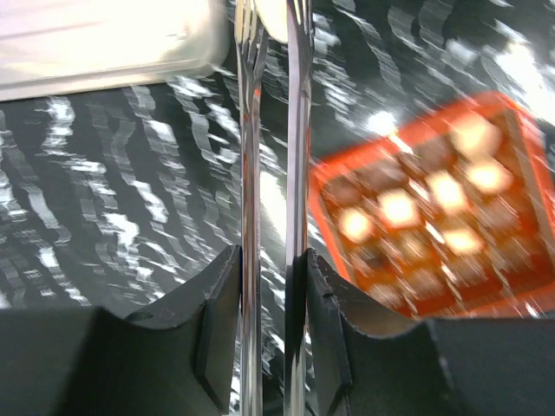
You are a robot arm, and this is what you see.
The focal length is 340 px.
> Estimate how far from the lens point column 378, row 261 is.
13.8 inches
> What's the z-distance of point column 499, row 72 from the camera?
11.9 inches
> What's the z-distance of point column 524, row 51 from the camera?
11.7 inches
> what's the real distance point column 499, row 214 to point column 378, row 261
4.8 inches
